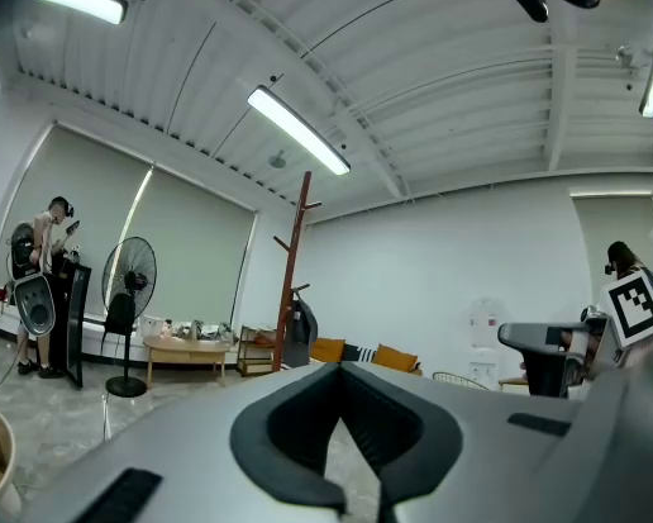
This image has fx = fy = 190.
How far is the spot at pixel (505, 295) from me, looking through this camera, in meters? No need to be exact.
1.42 m
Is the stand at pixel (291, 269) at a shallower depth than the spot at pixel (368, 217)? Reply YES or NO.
YES
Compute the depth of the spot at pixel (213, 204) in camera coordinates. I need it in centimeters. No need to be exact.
263 cm
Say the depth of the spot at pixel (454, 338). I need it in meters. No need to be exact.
1.64 m
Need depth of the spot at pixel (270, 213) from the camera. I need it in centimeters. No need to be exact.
315 cm
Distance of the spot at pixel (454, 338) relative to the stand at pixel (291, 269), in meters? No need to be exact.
1.86 m
